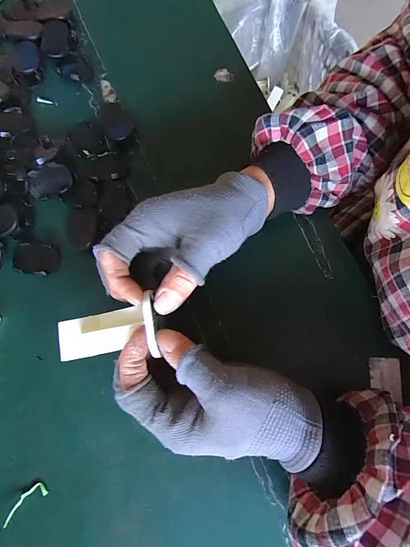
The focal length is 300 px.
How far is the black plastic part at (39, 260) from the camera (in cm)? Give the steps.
Endpoints: (12, 258), (61, 258)
Physical size ≈ 4.6 cm
Apparent size = 61 - 12 = 49 px
Distance from the camera = focal length · physical size / apparent size = 300 · 4.6 / 49 = 28.2 cm
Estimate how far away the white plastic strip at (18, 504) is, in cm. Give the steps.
Endpoints: (2, 526), (48, 489)
Physical size ≈ 4.6 cm
Apparent size = √((48 - 2)² + (526 - 489)²) = 59 px
Distance from the camera = focal length · physical size / apparent size = 300 · 4.6 / 59 = 23.4 cm
